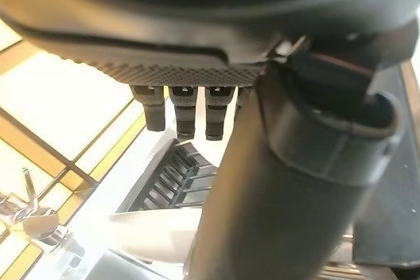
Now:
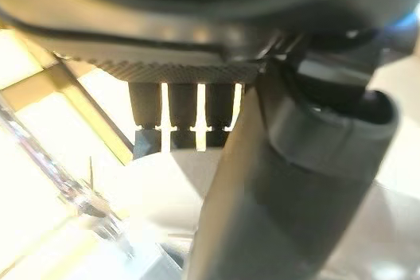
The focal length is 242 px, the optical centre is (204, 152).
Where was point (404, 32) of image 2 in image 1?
on the gripper
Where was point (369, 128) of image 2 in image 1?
on the gripper
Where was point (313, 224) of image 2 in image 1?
on the gripper
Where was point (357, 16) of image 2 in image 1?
on the gripper
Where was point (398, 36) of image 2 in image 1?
on the gripper
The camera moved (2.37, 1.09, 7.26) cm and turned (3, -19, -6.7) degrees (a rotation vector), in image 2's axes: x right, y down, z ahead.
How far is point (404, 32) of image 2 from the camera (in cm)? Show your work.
Same point in image 1: it moves with the camera, so can't triangulate
Depth by eye: about 6.2 cm
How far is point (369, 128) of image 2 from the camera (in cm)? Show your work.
Same point in image 1: it moves with the camera, so can't triangulate
Depth by eye: about 5.1 cm
